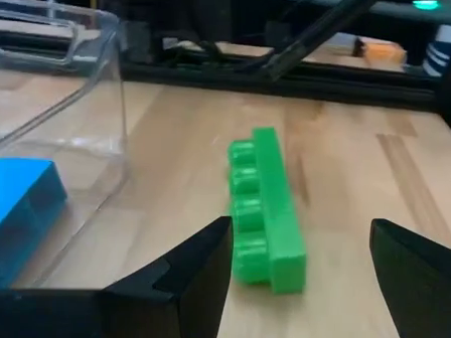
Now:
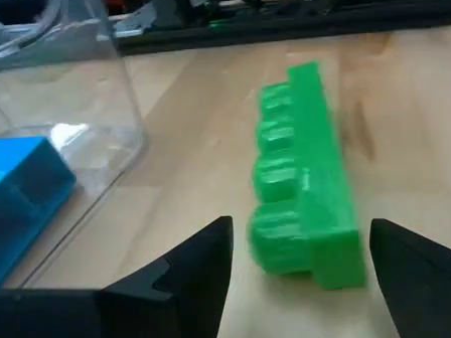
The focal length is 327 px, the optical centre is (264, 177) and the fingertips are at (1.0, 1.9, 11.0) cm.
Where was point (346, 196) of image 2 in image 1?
[296, 229]
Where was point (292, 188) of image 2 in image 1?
[260, 221]
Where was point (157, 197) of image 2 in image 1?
[142, 220]
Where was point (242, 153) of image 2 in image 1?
[212, 190]
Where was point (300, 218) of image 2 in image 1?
[265, 243]
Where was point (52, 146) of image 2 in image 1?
[56, 168]
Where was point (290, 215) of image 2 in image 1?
[258, 241]
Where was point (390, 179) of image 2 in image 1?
[321, 221]
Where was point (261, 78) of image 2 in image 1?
[223, 125]
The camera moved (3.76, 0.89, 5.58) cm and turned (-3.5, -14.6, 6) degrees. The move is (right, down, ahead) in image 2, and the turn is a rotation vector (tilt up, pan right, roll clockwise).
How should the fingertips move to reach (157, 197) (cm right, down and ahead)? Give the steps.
Match in image 1: (142, 220)
Lens distortion: small
Without the rotation = (142, 220) rotated by (3.5, 14.6, -6) degrees = (235, 205)
Disparity in x = 235 - 157 = 78 px
Pixels from centre = 235 - 264 = -29 px
Depth = (focal length * move right - pixels from centre * move ahead) / disparity = (327 * 3.76 - (-29) * 5.58) / 78 = (1229.52 - (-161.82)) / 78 = 1391.34 / 78 = 17.8 cm
Right of the camera = (x - centre x) * depth / focal length = (157 - 264) * 17.8 / 327 = -5.8 cm
Down from the camera = (y - centre y) * depth / focal length = (197 - 177) * 17.8 / 327 = 1.1 cm
Offset = (right, down, depth) - fingertips = (-5.8, 1.1, 17.8) - (1.0, 1.9, 11.0) = (-6.8, -0.8, 6.8) cm
Between the fingers? no
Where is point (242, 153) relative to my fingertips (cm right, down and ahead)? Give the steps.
Match in image 1: (212, 190)
Lens distortion: small
Without the rotation = (212, 190) rotated by (3.5, 14.6, -6) degrees = (296, 171)
Disparity in x = 296 - 242 = 54 px
Pixels from centre = 296 - 264 = 32 px
Depth = (focal length * move right - pixels from centre * move ahead) / disparity = (327 * 3.76 - 32 * 5.58) / 54 = (1229.52 - 178.56) / 54 = 1050.96 / 54 = 19.5 cm
Right of the camera = (x - centre x) * depth / focal length = (242 - 264) * 19.5 / 327 = -1.3 cm
Down from the camera = (y - centre y) * depth / focal length = (153 - 177) * 19.5 / 327 = -1.4 cm
Offset = (right, down, depth) - fingertips = (-1.3, -1.4, 19.5) - (1.0, 1.9, 11.0) = (-2.3, -3.3, 8.5) cm
Between the fingers? no
